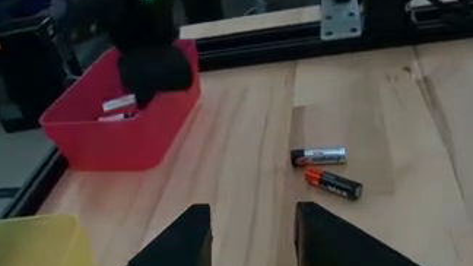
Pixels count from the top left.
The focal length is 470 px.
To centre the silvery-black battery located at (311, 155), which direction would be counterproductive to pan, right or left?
left
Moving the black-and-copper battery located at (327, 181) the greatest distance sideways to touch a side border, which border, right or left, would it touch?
left
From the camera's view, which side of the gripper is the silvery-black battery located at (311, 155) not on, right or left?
left
